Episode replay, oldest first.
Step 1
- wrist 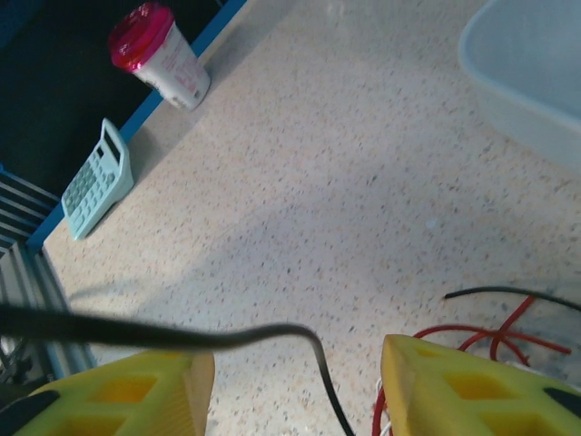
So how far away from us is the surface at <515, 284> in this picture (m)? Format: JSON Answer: {"estimate_m": 0.214}
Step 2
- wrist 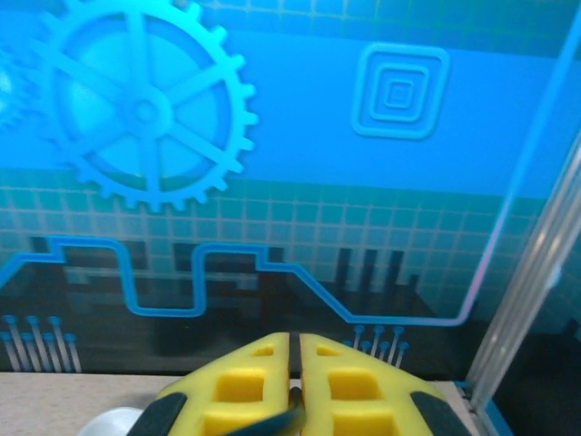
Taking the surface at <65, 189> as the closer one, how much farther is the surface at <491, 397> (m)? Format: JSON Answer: {"estimate_m": 0.180}
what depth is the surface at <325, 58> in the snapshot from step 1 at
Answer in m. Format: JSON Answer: {"estimate_m": 0.400}
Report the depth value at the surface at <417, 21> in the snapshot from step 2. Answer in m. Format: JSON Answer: {"estimate_m": 0.423}
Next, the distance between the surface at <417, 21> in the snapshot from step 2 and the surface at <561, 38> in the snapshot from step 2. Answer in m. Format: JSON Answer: {"estimate_m": 0.182}
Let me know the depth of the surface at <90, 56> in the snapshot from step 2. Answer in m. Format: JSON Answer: {"estimate_m": 0.428}
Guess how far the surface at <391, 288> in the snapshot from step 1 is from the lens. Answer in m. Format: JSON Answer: {"estimate_m": 0.249}
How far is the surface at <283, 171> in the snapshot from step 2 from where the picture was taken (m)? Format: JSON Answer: {"estimate_m": 0.506}
